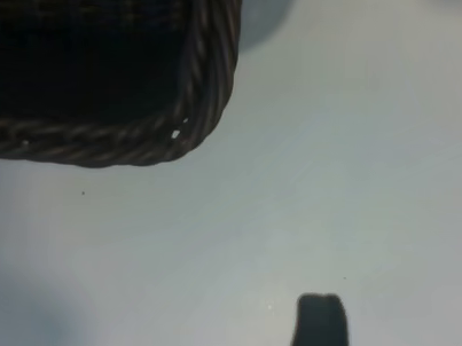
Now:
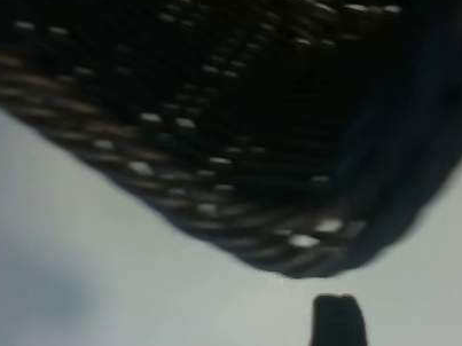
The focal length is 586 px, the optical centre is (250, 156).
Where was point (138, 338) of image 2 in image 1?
out of view
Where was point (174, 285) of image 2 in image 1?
[166, 311]
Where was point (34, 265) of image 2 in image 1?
[25, 293]
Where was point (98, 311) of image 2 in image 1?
[89, 338]
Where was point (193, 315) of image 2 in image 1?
[184, 341]
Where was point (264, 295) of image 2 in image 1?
[255, 318]
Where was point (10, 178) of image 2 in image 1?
[0, 206]
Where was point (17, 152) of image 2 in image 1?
[7, 181]
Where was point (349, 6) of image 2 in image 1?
moved
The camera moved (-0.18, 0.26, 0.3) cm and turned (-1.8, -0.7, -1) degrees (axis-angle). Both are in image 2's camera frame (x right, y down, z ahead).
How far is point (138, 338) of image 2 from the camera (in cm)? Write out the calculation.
Match in image 1: out of view, so can't triangulate
Depth by eye: about 31.1 cm
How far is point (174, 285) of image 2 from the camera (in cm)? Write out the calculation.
Match in image 1: (166, 311)
Lens distortion: small
Without the rotation = (166, 311) rotated by (1.8, 0.7, 1) degrees = (171, 290)
Shift in y = 290 - 285 = 5 px, too small to triangulate
Depth by eye: about 30.4 cm
